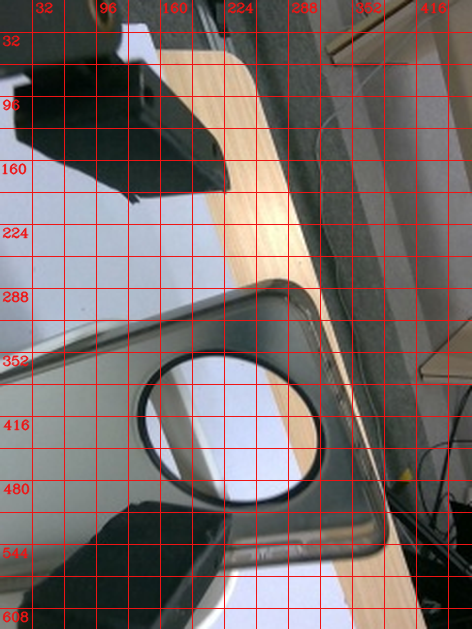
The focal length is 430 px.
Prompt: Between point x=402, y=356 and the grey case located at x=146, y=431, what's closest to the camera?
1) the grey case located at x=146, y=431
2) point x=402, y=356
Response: 1

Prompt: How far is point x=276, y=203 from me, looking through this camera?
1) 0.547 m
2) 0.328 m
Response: 2

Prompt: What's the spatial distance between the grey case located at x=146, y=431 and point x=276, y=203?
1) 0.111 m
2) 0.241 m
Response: 2

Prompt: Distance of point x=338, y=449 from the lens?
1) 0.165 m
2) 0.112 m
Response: 2

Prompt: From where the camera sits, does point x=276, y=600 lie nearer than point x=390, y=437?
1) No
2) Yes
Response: 2

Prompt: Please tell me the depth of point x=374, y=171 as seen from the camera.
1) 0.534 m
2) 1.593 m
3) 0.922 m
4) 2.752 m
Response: 2

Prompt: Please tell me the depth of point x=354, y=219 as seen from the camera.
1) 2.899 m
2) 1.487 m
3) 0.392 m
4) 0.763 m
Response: 2

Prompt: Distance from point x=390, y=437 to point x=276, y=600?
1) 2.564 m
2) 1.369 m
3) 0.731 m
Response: 2

